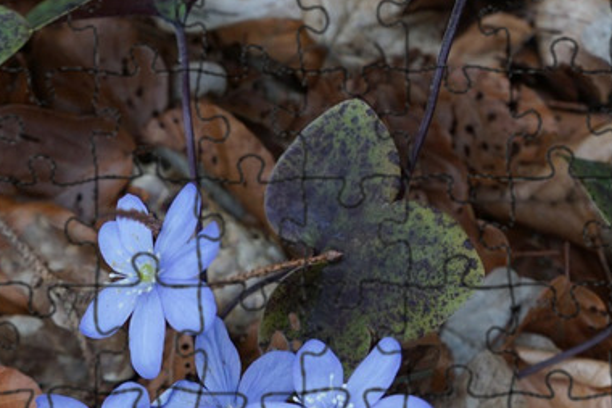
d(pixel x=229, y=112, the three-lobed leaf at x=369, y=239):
0.048 metres
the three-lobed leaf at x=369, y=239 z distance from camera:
0.279 metres
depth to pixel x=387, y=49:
0.323 metres
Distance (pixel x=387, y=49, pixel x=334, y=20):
0.012 metres
